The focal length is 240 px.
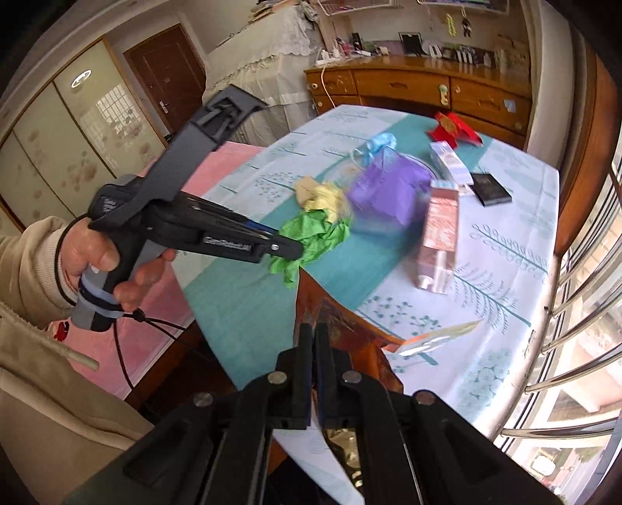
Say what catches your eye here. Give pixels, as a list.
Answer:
- orange foil wrapper (331, 311)

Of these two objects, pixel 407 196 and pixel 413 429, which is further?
pixel 407 196

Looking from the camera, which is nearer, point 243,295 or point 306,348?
point 306,348

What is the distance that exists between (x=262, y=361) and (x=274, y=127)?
170.2 cm

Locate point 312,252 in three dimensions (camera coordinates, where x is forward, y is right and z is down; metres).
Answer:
(0.243, 0.000, -0.016)

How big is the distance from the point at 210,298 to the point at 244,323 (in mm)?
77

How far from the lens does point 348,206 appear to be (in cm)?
32.0

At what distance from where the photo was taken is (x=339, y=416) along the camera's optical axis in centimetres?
6.7

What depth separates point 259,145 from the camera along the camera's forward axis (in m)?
1.711

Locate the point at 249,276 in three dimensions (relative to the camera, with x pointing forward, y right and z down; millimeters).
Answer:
(319, -86, 13)

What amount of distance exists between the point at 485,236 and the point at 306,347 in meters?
0.284

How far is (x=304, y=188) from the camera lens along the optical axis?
361mm

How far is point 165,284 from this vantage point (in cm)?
67.4

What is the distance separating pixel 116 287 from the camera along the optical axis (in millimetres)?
136

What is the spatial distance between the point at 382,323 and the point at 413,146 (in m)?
0.361

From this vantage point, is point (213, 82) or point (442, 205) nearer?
point (442, 205)

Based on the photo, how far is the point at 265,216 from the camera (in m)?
0.384

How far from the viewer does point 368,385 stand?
7.4 centimetres
